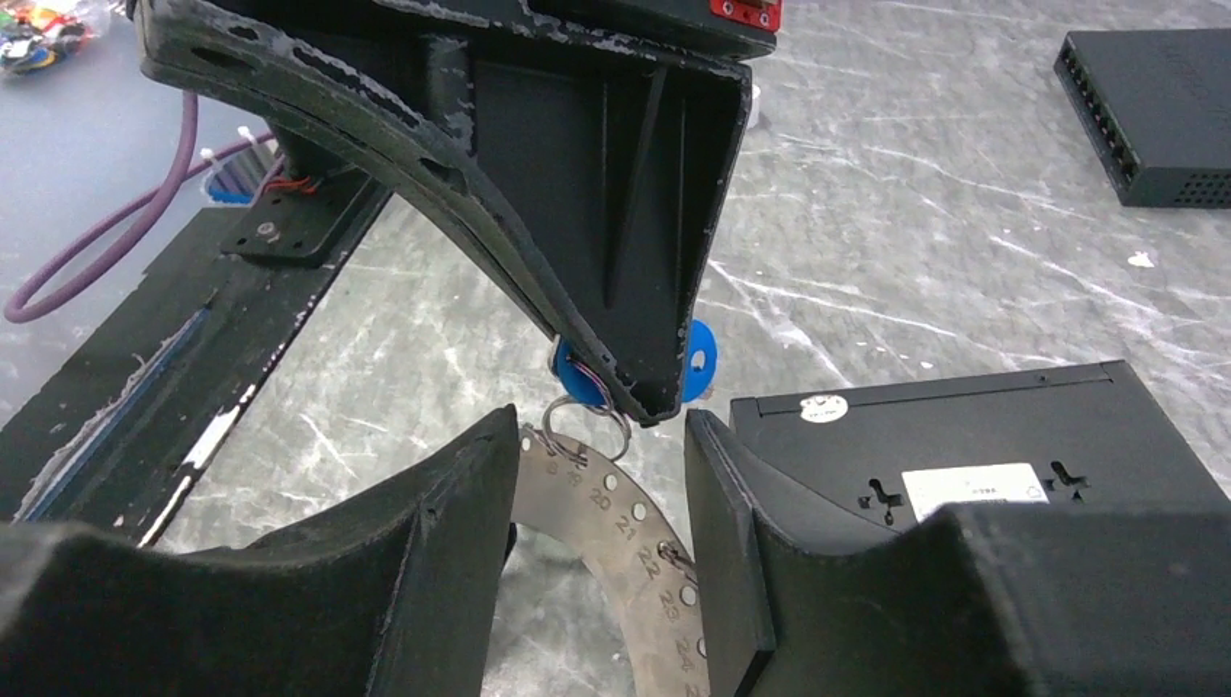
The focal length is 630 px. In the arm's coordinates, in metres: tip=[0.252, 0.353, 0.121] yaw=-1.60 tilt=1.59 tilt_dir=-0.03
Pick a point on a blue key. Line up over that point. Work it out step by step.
Blue key: pixel (700, 357)
Spot straight below the gripper: (602, 424)
Error right in the image ≈ 0.024 m
Error up in the image ≈ 0.023 m
Image right, in the arm's axes = (cos(yaw), sin(yaw)) = (cos(-1.60), sin(-1.60)) = (-0.029, -1.000)
Image up, in the arm's axes = (-sin(yaw), cos(yaw)) = (1.000, -0.029)
Move = error right × image right + error up × image up = 0.024 × (-0.029, -1.000) + 0.023 × (1.000, -0.029) = (0.022, -0.025) m
New position = tip + move = (0.252, 0.353) + (0.022, -0.025) = (0.274, 0.328) m
Distance to move = √(0.022² + (-0.025)²) = 0.033 m
Already lined up (within 0.02 m)? 0.033 ≥ 0.02, so no
